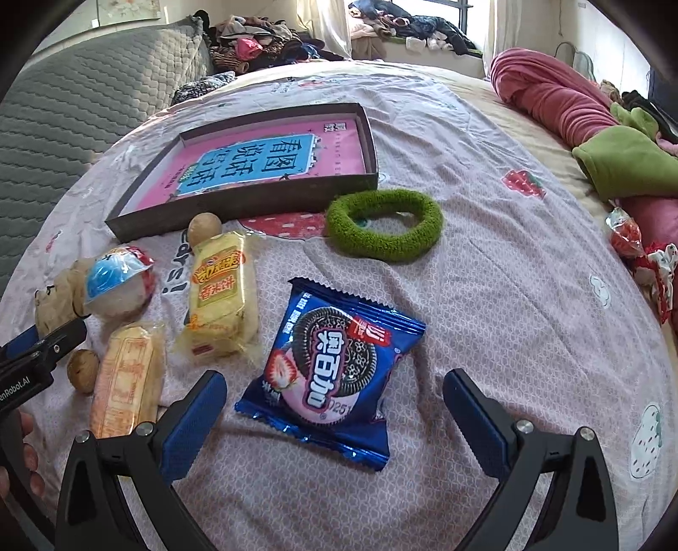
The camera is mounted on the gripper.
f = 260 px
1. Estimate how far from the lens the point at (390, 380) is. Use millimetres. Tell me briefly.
The point at (390, 380) lies at roughly 118 millimetres from the camera.
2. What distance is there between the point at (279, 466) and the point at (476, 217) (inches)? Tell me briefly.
The distance separating the point at (279, 466) and the point at (476, 217) is roughly 8.9 inches.
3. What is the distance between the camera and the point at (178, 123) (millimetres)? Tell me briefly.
The point at (178, 123) sits 438 millimetres from the camera.
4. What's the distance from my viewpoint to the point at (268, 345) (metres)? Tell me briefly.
From the lens, the point at (268, 345) is about 0.135 metres away.
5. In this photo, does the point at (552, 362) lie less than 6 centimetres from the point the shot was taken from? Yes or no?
No.
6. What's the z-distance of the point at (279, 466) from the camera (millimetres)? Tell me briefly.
In camera coordinates, the point at (279, 466) has a depth of 98 millimetres.
